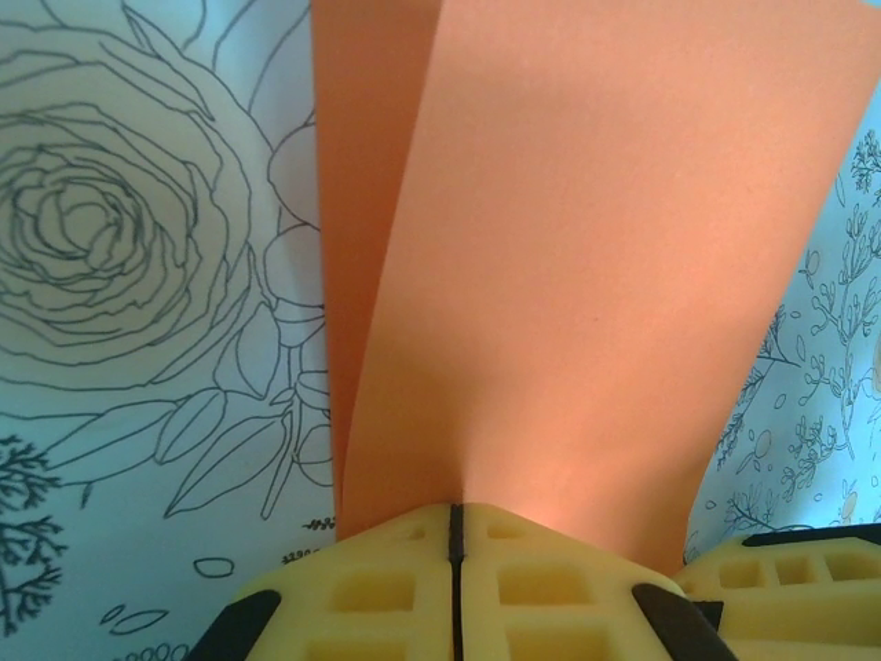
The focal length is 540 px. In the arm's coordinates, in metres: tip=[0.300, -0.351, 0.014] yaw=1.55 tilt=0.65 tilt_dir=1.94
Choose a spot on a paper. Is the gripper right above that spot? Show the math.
Paper: at (567, 333)
Where the gripper would land: (451, 524)
Gap right in the image ~ 0.025 m
Gap up in the image ~ 0.031 m
Image right, in the arm's axes = (cos(yaw), sin(yaw)) = (cos(1.55), sin(1.55)) = (0.021, 1.000)
Image up, in the arm's axes = (-sin(yaw), cos(yaw)) = (-1.000, 0.021)
Move = gap right * image right + gap up * image up = 0.025 * (0.021, 1.000) + 0.031 * (-1.000, 0.021) = (-0.030, 0.026) m
Target = tip + move = (0.300, -0.351) + (-0.030, 0.026) = (0.270, -0.325) m
Distance to move = sqrt((-0.030)**2 + 0.026**2) = 0.040 m
Lined up (within 0.02 m)? 0.040 >= 0.02, so no
